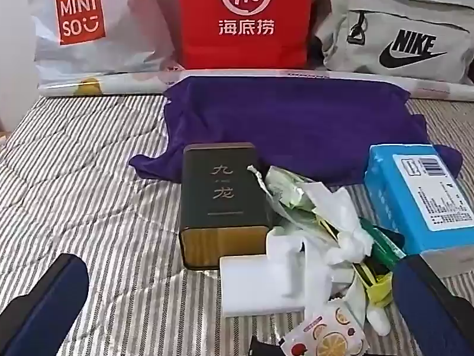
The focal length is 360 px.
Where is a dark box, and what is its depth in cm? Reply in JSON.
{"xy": [225, 211], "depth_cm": 31.5}
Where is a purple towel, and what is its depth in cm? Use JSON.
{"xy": [314, 128], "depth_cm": 52.7}
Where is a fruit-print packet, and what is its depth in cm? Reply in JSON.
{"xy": [328, 344], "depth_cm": 25.7}
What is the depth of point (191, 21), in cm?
60.5
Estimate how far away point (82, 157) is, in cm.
47.2
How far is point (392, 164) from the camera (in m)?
0.38
